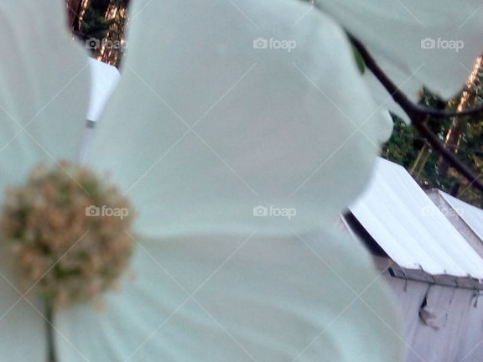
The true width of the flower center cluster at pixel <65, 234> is 2 centimeters.
